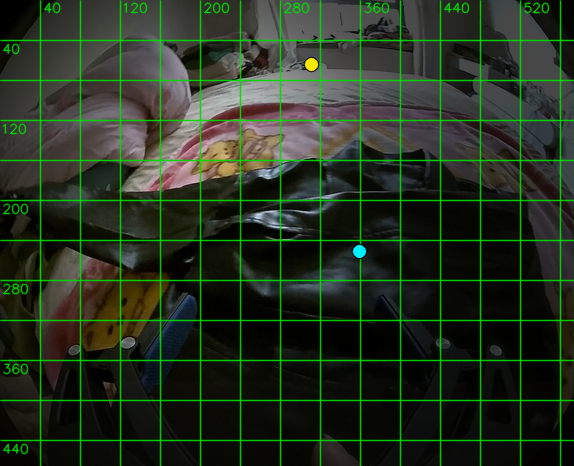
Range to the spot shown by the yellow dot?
about 1.828 metres
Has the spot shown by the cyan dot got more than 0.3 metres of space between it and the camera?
no
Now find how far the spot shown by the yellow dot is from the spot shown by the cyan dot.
about 2.473 metres
